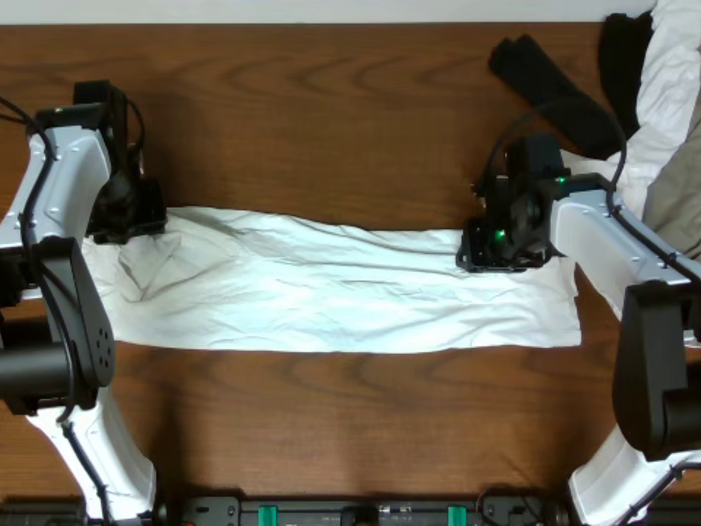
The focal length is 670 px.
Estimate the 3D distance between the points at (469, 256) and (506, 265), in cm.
4.9
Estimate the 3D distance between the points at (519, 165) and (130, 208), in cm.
45.6
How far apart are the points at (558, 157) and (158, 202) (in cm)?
47.4
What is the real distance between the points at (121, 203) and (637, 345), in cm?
55.9
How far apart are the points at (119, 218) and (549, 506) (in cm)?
58.8
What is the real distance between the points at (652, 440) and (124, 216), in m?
0.60
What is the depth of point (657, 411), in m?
0.47
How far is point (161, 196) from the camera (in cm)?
82.8
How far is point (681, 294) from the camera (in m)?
0.49
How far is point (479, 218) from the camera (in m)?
0.84
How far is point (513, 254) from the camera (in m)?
0.80
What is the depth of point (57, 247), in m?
0.50
